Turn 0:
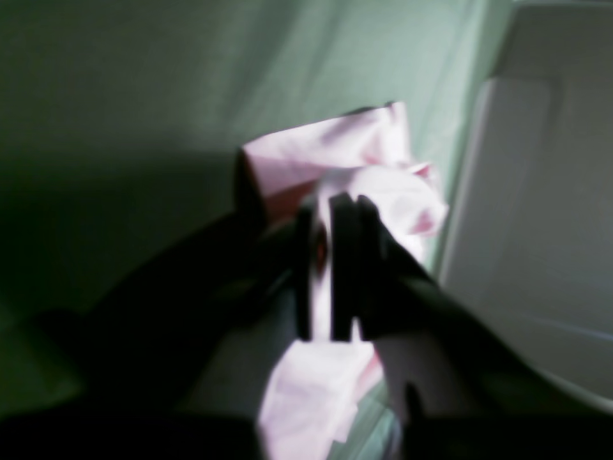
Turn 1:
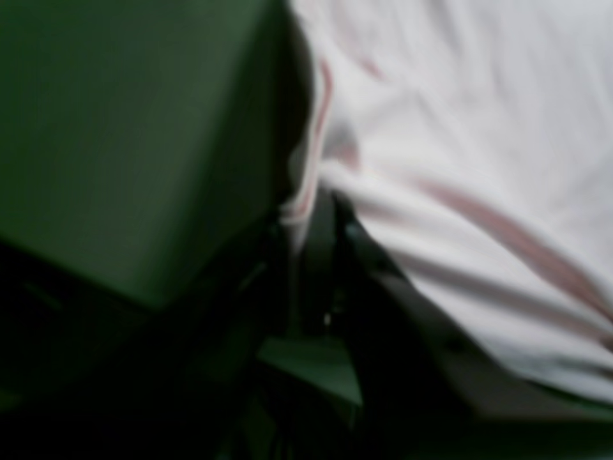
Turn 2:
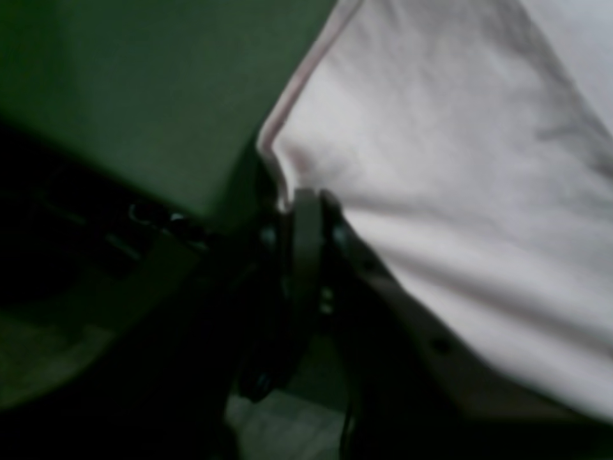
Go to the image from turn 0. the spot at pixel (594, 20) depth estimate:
47.4 cm
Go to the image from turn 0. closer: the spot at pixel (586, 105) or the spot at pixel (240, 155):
the spot at pixel (240, 155)
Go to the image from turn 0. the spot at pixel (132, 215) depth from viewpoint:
18.0 cm
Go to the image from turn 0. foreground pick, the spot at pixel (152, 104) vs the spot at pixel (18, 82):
the spot at pixel (18, 82)
